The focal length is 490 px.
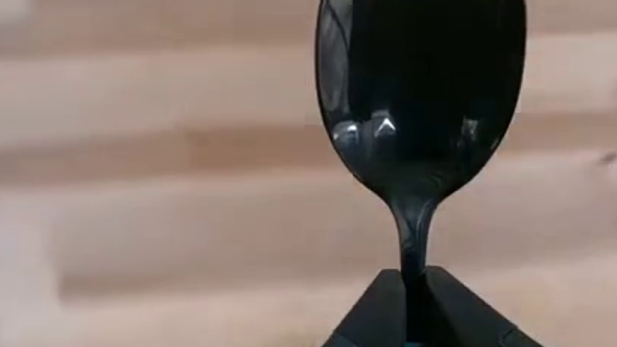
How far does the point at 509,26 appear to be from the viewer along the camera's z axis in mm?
91

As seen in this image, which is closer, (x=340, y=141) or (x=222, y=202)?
(x=340, y=141)

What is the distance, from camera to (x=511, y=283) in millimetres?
182

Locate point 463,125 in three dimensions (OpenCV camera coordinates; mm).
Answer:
(31, -10, 95)

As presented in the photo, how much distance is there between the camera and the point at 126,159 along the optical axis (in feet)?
0.584

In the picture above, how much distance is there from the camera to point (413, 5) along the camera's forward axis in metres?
0.091

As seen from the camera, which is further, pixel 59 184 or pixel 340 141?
pixel 59 184

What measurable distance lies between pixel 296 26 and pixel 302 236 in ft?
0.247

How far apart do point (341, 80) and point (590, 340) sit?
164 millimetres

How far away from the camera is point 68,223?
0.179m

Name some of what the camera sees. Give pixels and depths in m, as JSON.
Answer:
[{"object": "shiny metal spoon", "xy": [421, 60], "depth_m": 0.093}]

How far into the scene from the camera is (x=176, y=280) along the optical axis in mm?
180

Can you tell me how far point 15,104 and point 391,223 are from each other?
13.7 centimetres

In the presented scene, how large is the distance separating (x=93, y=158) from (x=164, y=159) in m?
0.024

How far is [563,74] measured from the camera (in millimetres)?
178

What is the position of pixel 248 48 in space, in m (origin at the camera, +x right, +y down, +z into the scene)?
(-0.020, -0.043, 0.176)

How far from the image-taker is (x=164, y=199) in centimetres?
17.9

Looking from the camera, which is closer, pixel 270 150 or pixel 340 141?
pixel 340 141
